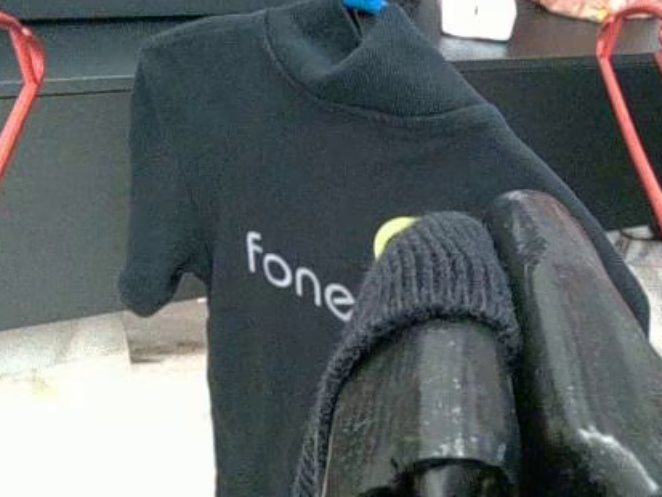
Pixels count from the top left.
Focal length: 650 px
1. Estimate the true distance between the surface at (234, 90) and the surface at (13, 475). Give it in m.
approximately 0.82 meters
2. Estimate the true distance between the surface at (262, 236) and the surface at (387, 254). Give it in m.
approximately 0.37 meters
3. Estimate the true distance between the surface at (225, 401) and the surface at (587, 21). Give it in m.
approximately 0.81 meters
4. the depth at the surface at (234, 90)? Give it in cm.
approximately 39 centimeters
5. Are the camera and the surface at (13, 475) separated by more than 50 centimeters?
yes
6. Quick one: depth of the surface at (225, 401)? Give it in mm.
approximately 598 millimeters
